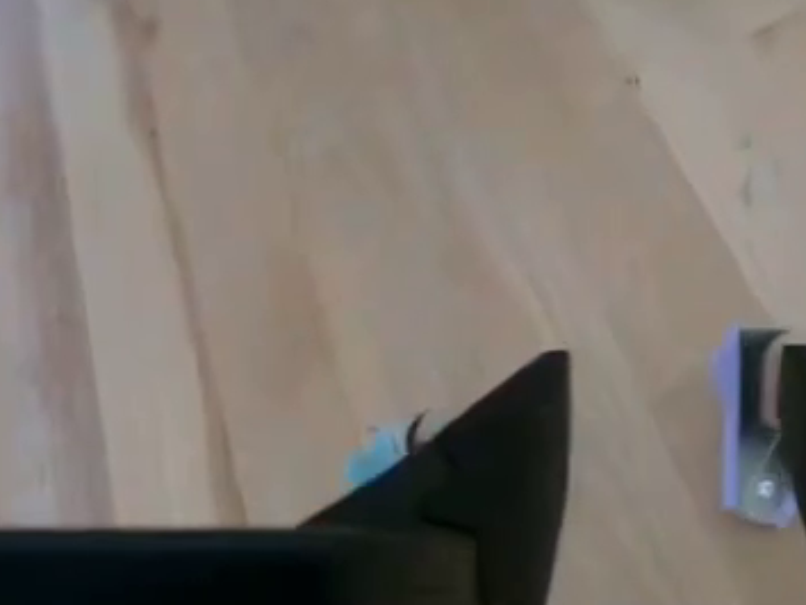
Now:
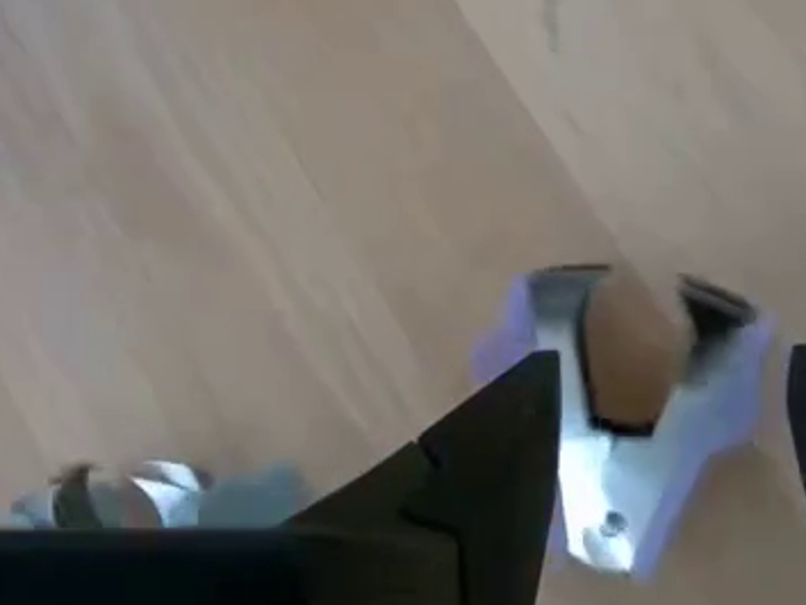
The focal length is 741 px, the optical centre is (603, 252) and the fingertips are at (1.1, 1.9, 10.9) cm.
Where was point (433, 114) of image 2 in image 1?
[659, 234]
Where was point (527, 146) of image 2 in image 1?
[719, 259]
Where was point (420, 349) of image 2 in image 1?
[635, 366]
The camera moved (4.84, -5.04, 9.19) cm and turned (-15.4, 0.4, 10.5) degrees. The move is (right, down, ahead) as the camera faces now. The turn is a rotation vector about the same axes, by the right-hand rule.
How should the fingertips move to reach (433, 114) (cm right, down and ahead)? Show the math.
In image 1: (659, 234)
Lens distortion: small
Corrected for the turn = (659, 234) rotated by (15.4, -0.4, -10.5) degrees = (633, 19)
Shift in x = 633 − 433 = 200 px
Pixels from centre = 633 − 603 = 30 px
Depth = (focal length × move right − pixels from centre × move ahead) ÷ shift = (741 × 4.84 − 30 × 9.19) ÷ 200 = (3586.44 − 275.7) ÷ 200 = 3310.74 ÷ 200 = 16.6 cm
Right of the camera = (x − centre x) × depth ÷ focal length = (433 − 603) × 16.6 ÷ 741 = -3.8 cm
Down from the camera = (y − centre y) × depth ÷ focal length = (114 − 252) × 16.6 ÷ 741 = -3.1 cm
From the fingertips = (right, down, depth) − fingertips = (-3.8, -3.1, 16.6) − (1.1, 1.9, 10.9) = (-4.9, -5.0, 5.7) cm
Is that point where the fingertips would close? no
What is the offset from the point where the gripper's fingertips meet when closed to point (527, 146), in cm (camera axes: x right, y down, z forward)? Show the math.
In image 1: (719, 259)
Lens distortion: small
Corrected for the turn = (719, 259) rotated by (15.4, -0.4, -10.5) degrees = (699, 35)
Shift in x = 699 − 527 = 172 px
Pixels from centre = 699 − 603 = 96 px
Depth = (focal length × move right − pixels from centre × move ahead) ÷ shift = (741 × 4.84 − 96 × 9.19) ÷ 172 = (3586.44 − 882.24) ÷ 172 = 2704.2 ÷ 172 = 15.7 cm
Right of the camera = (x − centre x) × depth ÷ focal length = (527 − 603) × 15.7 ÷ 741 = -1.6 cm
Down from the camera = (y − centre y) × depth ÷ focal length = (146 − 252) × 15.7 ÷ 741 = -2.2 cm
From the fingertips = (right, down, depth) − fingertips = (-1.6, -2.2, 15.7) − (1.1, 1.9, 10.9) = (-2.7, -4.1, 4.8) cm
Is that point where the fingertips would close? no
